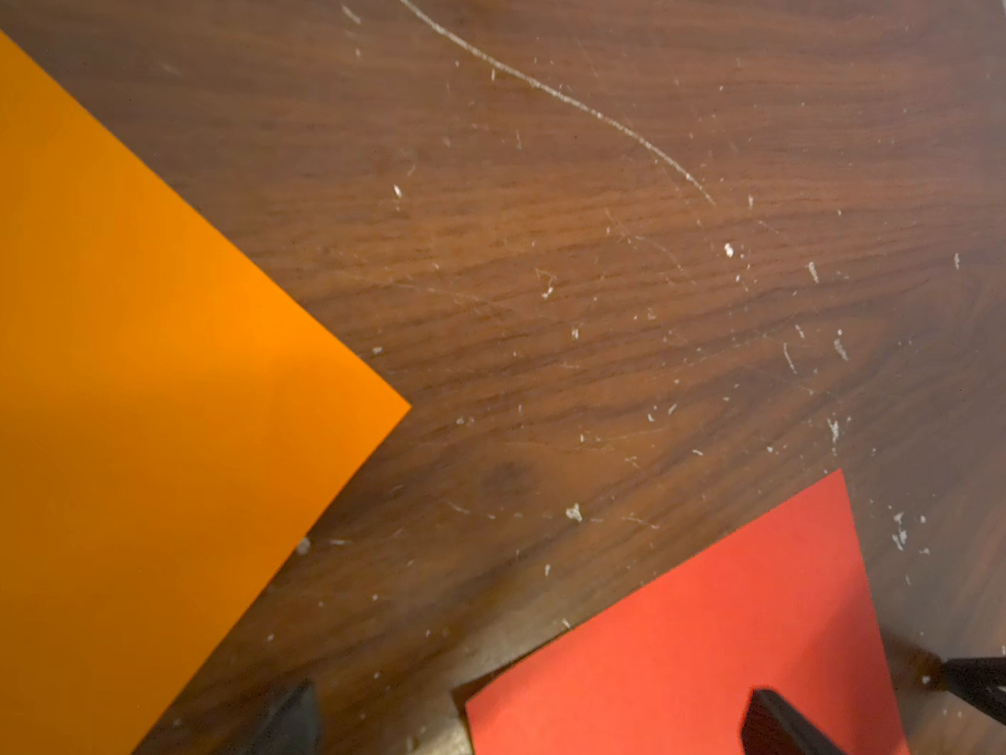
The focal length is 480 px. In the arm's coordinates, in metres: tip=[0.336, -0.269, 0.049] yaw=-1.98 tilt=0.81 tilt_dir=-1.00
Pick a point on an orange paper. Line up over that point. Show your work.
Orange paper: pixel (26, 406)
Spot straight below the gripper: (467, 661)
Offset right in the picture ≈ -0.087 m
Offset up in the picture ≈ 0.052 m
Picture right, in the arm's axes = (cos(yaw), sin(yaw)) = (cos(-1.98), sin(-1.98)) = (-0.398, -0.917)
Picture up, in the arm's axes = (-sin(yaw), cos(yaw)) = (0.917, -0.398)
Move = offset right × picture right + offset up × picture up = -0.087 × (-0.398, -0.917) + 0.052 × (0.917, -0.398) = (0.082, 0.059) m
New position = tip + move = (0.336, -0.269) + (0.082, 0.059) = (0.418, -0.210) m
Length of the move = √(0.082² + 0.059²) = 0.101 m
Already lined up (within 0.02 m)? 0.101 ≥ 0.02, so no
